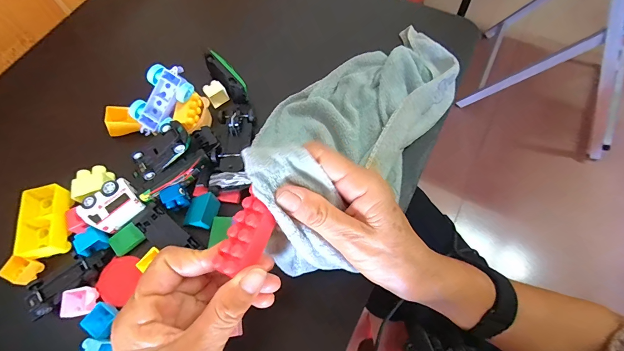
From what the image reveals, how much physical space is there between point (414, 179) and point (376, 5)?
0.25 meters

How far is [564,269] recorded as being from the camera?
1206 millimetres

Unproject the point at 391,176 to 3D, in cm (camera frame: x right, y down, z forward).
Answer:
(7.6, 0.1, 31.0)

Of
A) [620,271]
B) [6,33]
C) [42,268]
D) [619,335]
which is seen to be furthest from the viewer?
[620,271]

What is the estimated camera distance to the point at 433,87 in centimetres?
32.9

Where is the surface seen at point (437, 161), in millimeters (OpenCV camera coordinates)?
(491, -54, 1274)

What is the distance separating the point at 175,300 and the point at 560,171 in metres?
1.35

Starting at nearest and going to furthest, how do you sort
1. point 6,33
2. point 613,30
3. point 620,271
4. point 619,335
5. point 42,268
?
1. point 619,335
2. point 42,268
3. point 6,33
4. point 613,30
5. point 620,271

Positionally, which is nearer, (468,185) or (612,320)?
(612,320)

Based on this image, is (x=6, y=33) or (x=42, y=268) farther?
(x=6, y=33)

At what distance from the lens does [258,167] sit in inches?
8.08

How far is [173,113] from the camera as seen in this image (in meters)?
0.33

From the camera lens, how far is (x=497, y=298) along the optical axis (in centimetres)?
25.1

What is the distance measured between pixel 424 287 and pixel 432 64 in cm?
24.0

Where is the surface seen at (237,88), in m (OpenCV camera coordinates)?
(-0.078, -0.091, 0.348)

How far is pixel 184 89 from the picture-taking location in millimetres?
322

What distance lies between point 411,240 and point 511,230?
1.28 metres

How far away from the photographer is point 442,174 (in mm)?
1274

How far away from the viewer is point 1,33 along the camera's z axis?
391 millimetres

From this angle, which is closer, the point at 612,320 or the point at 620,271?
the point at 612,320

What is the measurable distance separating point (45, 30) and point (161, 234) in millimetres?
347

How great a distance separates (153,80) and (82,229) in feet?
0.50

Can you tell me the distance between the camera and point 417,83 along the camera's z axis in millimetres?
336
